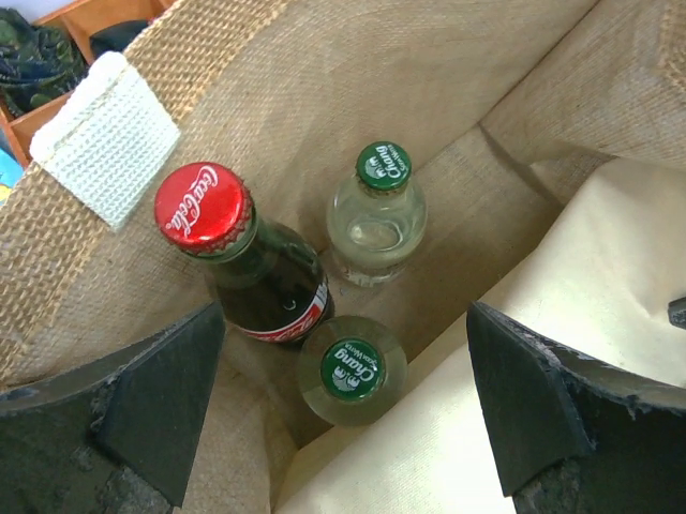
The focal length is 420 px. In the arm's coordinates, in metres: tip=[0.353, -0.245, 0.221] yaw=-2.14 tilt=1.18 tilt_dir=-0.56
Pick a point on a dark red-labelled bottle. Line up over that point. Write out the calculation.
Dark red-labelled bottle: pixel (265, 273)
Spot straight below the gripper: (347, 333)
Error right in the picture ≈ -0.030 m
Error up in the picture ≈ 0.015 m
Picture right, in the arm's axes = (cos(yaw), sin(yaw)) = (cos(-2.14), sin(-2.14)) = (-0.539, -0.842)
Picture up, in the arm's axes = (-sin(yaw), cos(yaw)) = (0.842, -0.539)
Move = error right × picture right + error up × picture up = -0.030 × (-0.539, -0.842) + 0.015 × (0.842, -0.539) = (0.029, 0.017) m
Goal = tip + move = (0.353, -0.245) + (0.029, 0.017) = (0.382, -0.228) m
Distance to move = √(0.029² + 0.017²) = 0.034 m
Lined up before moving (within 0.02 m)? 0.034 ≥ 0.02, so no
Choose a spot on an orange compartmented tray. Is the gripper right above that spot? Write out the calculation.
Orange compartmented tray: pixel (81, 18)
Spot straight below the gripper: (347, 333)
Error right in the picture ≈ -0.247 m
Error up in the picture ≈ 0.300 m
Picture right, in the arm's axes = (cos(yaw), sin(yaw)) = (cos(-2.14), sin(-2.14)) = (-0.539, -0.842)
Picture up, in the arm's axes = (-sin(yaw), cos(yaw)) = (0.842, -0.539)
Move = error right × picture right + error up × picture up = -0.247 × (-0.539, -0.842) + 0.300 × (0.842, -0.539) = (0.386, 0.046) m
Goal = tip + move = (0.353, -0.245) + (0.386, 0.046) = (0.739, -0.199) m
Distance to move = √(0.386² + 0.046²) = 0.389 m
Lined up (within 0.02 m)? 0.389 ≥ 0.02, so no
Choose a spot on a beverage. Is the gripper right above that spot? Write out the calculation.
Beverage: pixel (377, 208)
Spot straight below the gripper: (347, 333)
Error right in the picture ≈ 0.017 m
Error up in the picture ≈ 0.063 m
Picture right, in the arm's axes = (cos(yaw), sin(yaw)) = (cos(-2.14), sin(-2.14)) = (-0.539, -0.842)
Picture up, in the arm's axes = (-sin(yaw), cos(yaw)) = (0.842, -0.539)
Move = error right × picture right + error up × picture up = 0.017 × (-0.539, -0.842) + 0.063 × (0.842, -0.539) = (0.044, -0.048) m
Goal = tip + move = (0.353, -0.245) + (0.044, -0.048) = (0.397, -0.293) m
Distance to move = √(0.044² + (-0.048)²) = 0.065 m
Lined up (within 0.02 m)? 0.065 ≥ 0.02, so no
